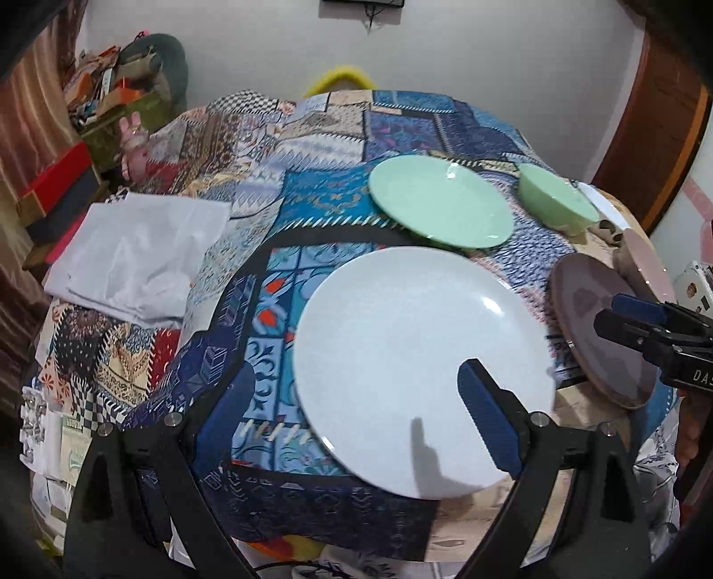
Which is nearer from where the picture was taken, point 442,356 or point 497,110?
point 442,356

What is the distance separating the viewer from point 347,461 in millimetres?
124

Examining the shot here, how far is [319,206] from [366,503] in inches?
10.80

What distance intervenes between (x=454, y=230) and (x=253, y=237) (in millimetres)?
243

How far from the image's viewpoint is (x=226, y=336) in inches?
7.58

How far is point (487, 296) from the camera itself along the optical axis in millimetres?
211

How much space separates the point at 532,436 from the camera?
0.058 meters

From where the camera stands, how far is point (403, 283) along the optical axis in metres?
0.207

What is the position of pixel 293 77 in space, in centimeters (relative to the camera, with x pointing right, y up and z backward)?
(-33.7, 111.1, -110.4)

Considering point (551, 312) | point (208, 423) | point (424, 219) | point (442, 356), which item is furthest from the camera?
point (424, 219)

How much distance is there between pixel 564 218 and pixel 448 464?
30.9cm

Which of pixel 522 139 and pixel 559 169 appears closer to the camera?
pixel 522 139

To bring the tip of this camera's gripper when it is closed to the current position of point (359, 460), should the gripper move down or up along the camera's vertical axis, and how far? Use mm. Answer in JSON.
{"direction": "down", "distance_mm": 57}

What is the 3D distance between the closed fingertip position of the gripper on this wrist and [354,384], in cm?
3.8

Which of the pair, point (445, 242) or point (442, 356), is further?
point (445, 242)

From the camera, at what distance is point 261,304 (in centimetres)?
21.3

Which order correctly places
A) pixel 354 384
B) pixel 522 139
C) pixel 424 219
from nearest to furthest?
pixel 354 384 < pixel 424 219 < pixel 522 139

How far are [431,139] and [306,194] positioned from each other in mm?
430

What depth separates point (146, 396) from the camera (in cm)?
25.8

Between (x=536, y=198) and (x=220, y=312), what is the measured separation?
37.3 centimetres

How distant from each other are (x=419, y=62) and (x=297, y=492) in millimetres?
1678

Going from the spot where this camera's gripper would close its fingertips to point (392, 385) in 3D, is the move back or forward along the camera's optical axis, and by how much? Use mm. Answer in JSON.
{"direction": "forward", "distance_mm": 34}

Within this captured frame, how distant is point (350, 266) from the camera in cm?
20.1

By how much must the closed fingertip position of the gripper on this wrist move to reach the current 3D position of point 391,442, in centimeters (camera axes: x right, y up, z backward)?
(2.0, -5.3, -0.8)

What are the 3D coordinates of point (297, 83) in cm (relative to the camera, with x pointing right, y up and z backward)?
(-31.9, 108.8, -113.8)

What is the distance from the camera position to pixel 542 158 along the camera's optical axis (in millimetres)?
1555

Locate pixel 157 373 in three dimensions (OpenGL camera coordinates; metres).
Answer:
(-0.256, -0.110, -0.269)
